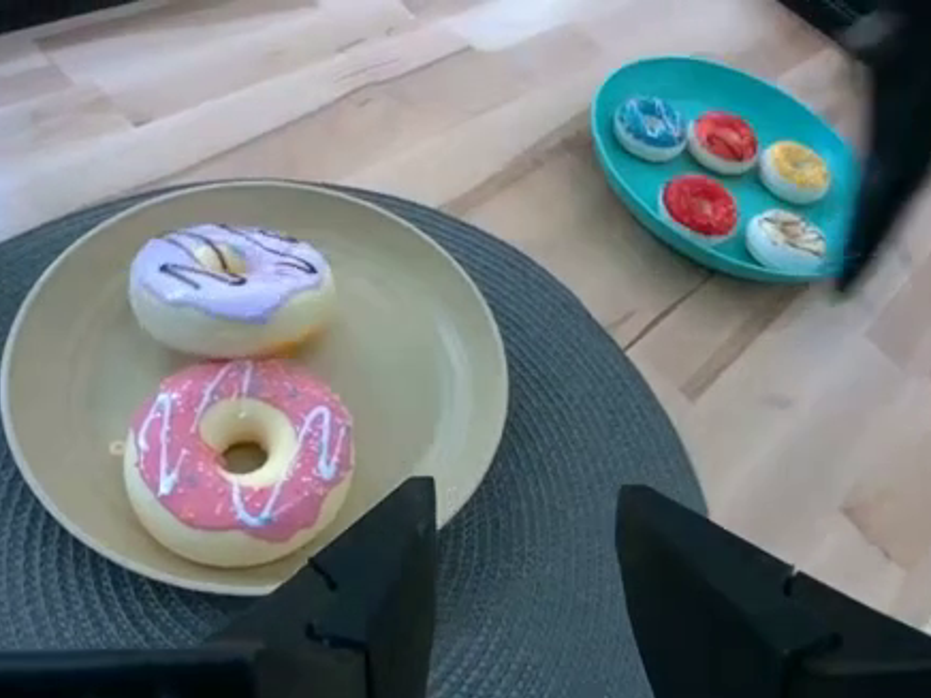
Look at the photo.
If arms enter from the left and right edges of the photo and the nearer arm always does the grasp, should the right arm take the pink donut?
no

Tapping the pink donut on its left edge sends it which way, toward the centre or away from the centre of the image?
toward the centre

